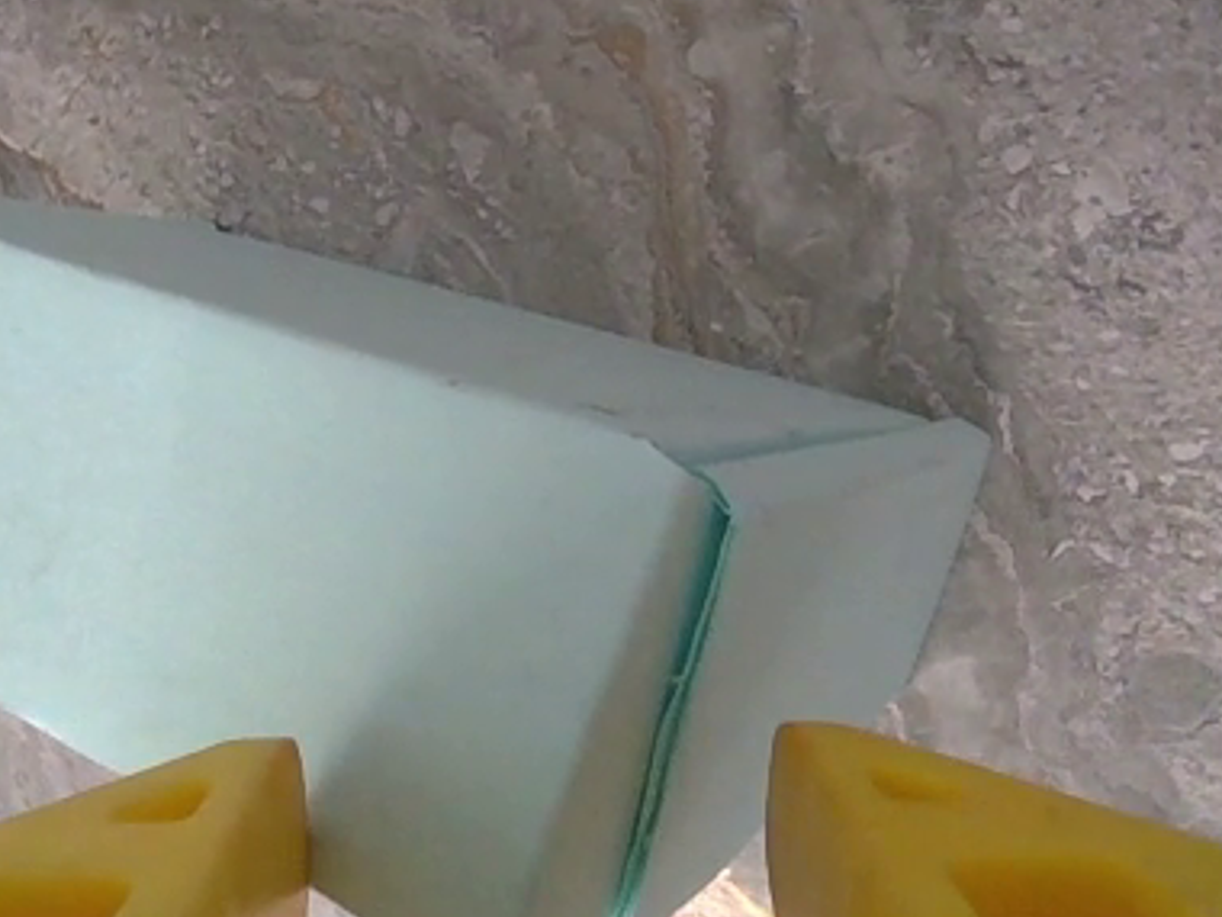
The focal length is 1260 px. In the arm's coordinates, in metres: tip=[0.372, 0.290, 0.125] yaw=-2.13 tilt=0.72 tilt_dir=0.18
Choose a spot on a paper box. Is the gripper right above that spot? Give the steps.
Paper box: at (184, 484)
Going straight down, the gripper lands at: (542, 792)
Gap right in the picture ≈ -0.038 m
Gap up in the picture ≈ 0.022 m
Picture right, in the arm's axes = (cos(yaw), sin(yaw)) = (cos(-2.13), sin(-2.13)) = (-0.531, -0.848)
Picture up, in the arm's axes = (-sin(yaw), cos(yaw)) = (0.848, -0.531)
Move = gap right × picture right + gap up × picture up = -0.038 × (-0.531, -0.848) + 0.022 × (0.848, -0.531) = (0.039, 0.021) m
Goal = tip + move = (0.372, 0.290) + (0.039, 0.021) = (0.411, 0.311) m
Length of the move = √(0.039² + 0.021²) = 0.044 m
Lined up (within 0.02 m)? 0.044 ≥ 0.02, so no
